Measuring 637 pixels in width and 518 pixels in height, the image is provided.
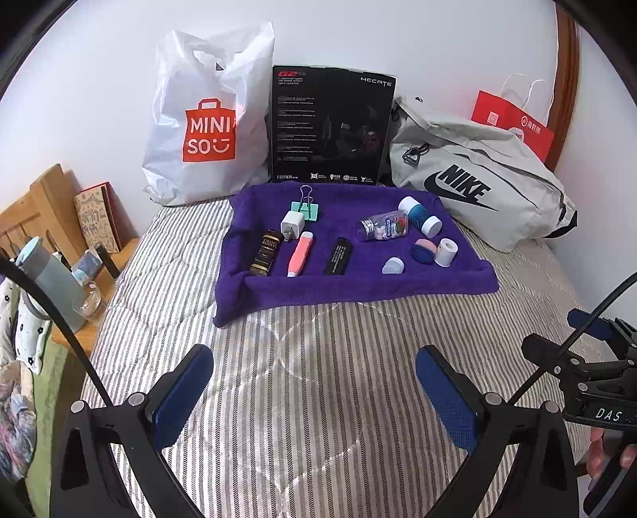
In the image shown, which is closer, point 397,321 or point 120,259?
point 397,321

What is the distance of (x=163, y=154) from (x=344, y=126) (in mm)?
319

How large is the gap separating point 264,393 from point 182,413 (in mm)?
146

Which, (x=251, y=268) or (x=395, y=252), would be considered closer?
(x=251, y=268)

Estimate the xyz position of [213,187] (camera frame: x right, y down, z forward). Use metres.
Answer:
(-0.173, -0.153, 0.375)

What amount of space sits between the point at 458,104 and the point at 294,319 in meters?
0.58

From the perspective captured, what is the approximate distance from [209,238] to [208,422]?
0.26m

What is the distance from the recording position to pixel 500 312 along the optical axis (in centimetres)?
27.7

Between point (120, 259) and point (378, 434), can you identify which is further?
point (120, 259)

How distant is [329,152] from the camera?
0.41m

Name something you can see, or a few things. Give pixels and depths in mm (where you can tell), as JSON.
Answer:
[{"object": "purple towel", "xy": [358, 283], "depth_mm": 257}, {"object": "clear candy bottle", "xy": [383, 226]}, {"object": "small USB light", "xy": [393, 266], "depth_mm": 288}, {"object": "red paper bag", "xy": [514, 124]}, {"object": "blue-pink puff", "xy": [421, 250], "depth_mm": 316}, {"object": "grey Nike bag", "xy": [478, 179], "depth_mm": 331}]

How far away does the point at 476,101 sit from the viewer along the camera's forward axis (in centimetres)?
36.9

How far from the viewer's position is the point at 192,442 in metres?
0.16

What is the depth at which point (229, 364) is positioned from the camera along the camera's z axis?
22.2 centimetres

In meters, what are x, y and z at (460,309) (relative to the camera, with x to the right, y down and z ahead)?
(0.190, 0.043, 0.278)

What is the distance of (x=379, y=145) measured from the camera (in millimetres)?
400

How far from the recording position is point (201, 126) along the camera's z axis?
289 mm

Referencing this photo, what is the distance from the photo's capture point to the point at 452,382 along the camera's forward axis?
0.07 metres
